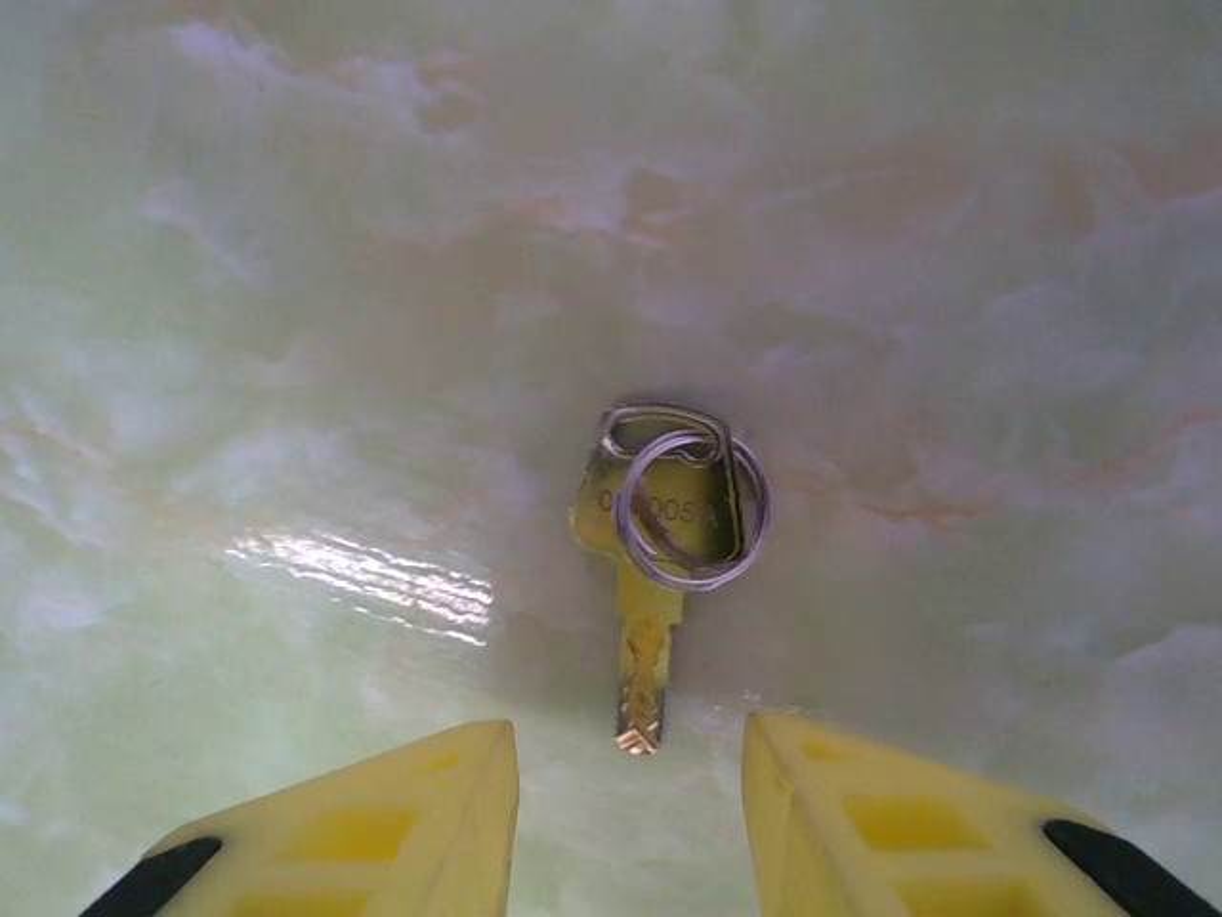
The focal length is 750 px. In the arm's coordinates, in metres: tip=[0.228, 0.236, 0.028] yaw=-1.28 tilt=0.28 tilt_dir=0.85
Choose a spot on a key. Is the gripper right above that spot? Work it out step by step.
Key: at (684, 507)
Where the gripper would land: (645, 689)
Offset right in the image ≈ 0.006 m
Offset up in the image ≈ 0.027 m
Image right, in the arm's axes = (cos(yaw), sin(yaw)) = (cos(-1.28), sin(-1.28)) = (0.287, -0.958)
Image up, in the arm's axes = (-sin(yaw), cos(yaw)) = (0.958, 0.287)
Move = offset right × image right + offset up × image up = 0.006 × (0.287, -0.958) + 0.027 × (0.958, 0.287) = (0.028, 0.002) m
New position = tip + move = (0.228, 0.236) + (0.028, 0.002) = (0.256, 0.238) m
Length of the move = √(0.028² + 0.002²) = 0.028 m
Lined up (within 0.02 m)? 0.028 ≥ 0.02, so no
